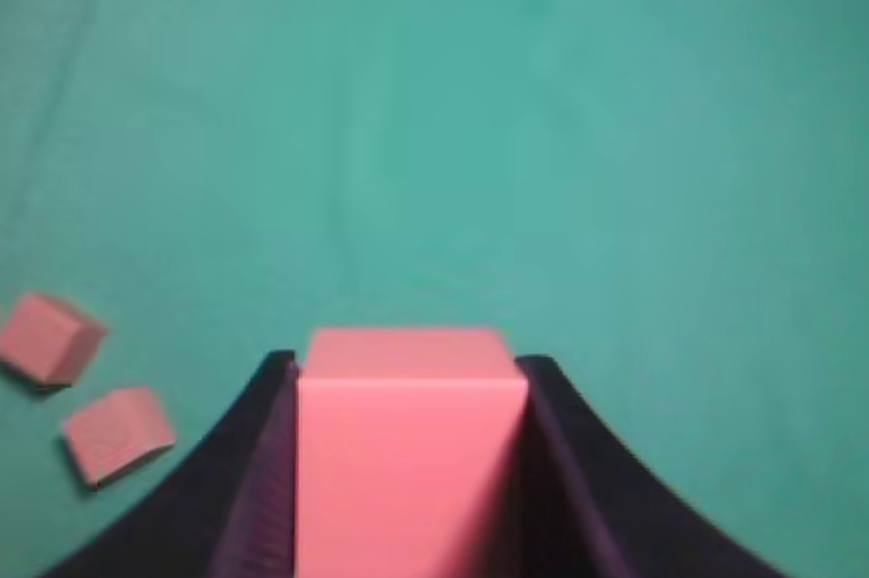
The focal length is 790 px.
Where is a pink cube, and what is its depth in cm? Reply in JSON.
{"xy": [411, 413], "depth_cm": 10.4}
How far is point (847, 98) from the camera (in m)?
0.373
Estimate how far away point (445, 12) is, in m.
0.402
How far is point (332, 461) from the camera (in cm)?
10.4
